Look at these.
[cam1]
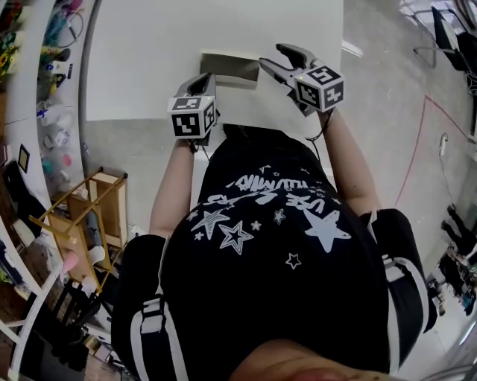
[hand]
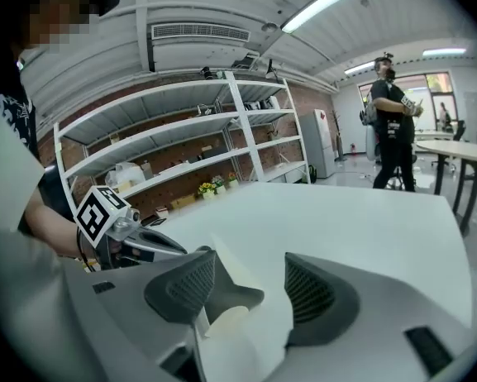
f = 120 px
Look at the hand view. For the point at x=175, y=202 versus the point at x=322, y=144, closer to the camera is the point at x=175, y=202.
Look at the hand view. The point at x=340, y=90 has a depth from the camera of 10 feet.
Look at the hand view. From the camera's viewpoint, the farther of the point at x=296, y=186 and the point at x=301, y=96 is the point at x=301, y=96.
